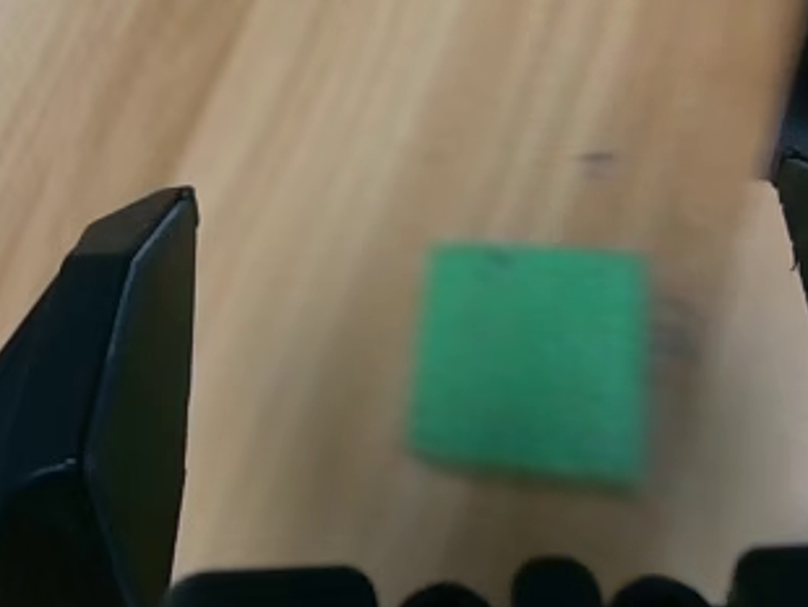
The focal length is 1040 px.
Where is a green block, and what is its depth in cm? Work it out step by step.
Pixel: (533, 366)
Edge pixels: (415, 346), (655, 375)
Size in the image = √((655 − 415)² + (375 − 346)²) = 242 px
Actual size ≈ 5.2 cm
Depth = focal length × actual size ÷ size in the image = 1040 × 5.2 ÷ 242 = 22.3 cm
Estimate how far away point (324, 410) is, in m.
0.23
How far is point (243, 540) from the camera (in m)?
0.23
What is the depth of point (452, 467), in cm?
22.0
